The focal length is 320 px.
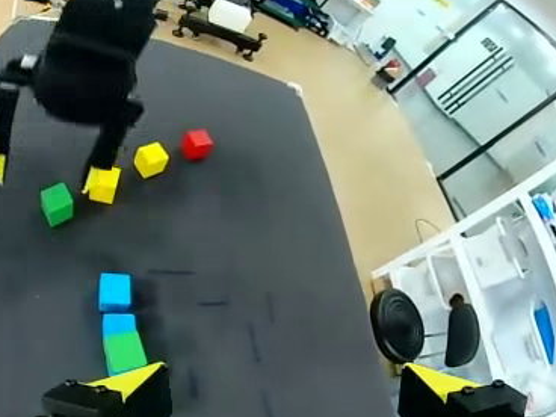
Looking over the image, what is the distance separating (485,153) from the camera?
2944 mm

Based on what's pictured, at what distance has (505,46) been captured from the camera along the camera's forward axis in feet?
8.877

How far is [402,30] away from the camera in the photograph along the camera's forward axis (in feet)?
13.198

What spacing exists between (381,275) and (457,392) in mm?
1789

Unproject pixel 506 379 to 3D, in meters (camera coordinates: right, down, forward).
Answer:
(1.029, 0.729, 0.998)

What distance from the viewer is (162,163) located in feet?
1.278

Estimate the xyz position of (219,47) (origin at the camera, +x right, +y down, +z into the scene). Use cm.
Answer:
(-47.9, -133.1, 235.3)

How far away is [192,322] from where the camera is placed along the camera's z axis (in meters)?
0.321

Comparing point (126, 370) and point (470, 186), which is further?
point (470, 186)

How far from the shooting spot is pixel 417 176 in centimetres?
308.7

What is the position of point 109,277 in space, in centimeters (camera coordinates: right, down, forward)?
(-16.1, 6.0, 26.9)

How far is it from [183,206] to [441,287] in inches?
56.64

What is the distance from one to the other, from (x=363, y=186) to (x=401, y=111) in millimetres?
2333

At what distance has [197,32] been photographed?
2109mm

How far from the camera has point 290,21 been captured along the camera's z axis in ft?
11.589

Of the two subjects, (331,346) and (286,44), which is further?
(286,44)

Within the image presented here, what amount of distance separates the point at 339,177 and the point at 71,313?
6.715 feet

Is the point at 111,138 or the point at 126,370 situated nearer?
the point at 126,370

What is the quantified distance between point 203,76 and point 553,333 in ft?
6.198

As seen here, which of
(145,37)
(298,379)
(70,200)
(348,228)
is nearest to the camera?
(145,37)

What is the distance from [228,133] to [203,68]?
190mm

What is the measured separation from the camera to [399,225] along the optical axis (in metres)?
2.293

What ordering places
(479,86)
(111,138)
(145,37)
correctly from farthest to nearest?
(479,86), (111,138), (145,37)
